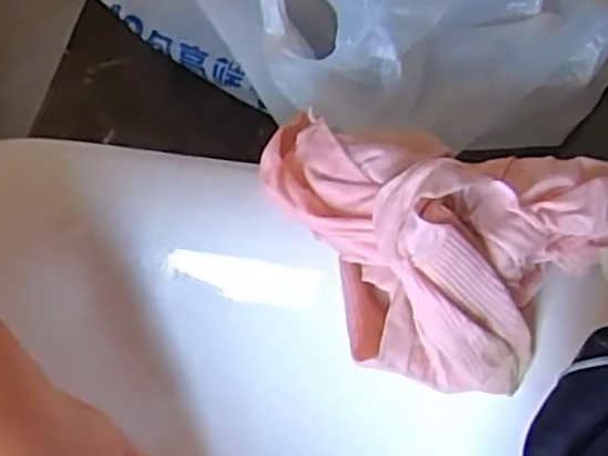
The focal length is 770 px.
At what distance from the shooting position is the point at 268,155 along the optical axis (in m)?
0.341

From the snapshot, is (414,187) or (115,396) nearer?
(414,187)

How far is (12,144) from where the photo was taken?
37.6 centimetres

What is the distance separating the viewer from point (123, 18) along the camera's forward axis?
0.478 metres

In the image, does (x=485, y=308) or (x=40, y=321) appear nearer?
(x=485, y=308)

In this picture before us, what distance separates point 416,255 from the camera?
28.8cm

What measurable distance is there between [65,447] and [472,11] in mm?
279

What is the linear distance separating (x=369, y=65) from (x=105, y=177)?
13.9 centimetres

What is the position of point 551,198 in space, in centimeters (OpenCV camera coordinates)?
(9.9, -1.2, 31.0)

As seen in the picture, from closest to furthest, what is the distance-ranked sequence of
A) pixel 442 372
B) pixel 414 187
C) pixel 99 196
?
pixel 414 187 < pixel 442 372 < pixel 99 196

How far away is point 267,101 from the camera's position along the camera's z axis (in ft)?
1.498

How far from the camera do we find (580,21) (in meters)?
0.399

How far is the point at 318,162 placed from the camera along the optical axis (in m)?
0.319

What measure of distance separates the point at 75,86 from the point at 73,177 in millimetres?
180

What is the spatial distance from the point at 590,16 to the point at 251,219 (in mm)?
202

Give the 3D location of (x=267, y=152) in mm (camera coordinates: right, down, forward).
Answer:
(-16, -33, 343)

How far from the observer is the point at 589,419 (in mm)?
251

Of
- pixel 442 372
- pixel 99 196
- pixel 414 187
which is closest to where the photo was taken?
pixel 414 187

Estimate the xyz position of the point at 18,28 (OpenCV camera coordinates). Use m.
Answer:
(-0.254, -0.177, 0.682)

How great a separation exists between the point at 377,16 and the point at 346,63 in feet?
0.099

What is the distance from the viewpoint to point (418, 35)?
1.214 feet

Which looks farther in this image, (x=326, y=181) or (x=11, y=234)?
(x=11, y=234)

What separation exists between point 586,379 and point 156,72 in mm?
353
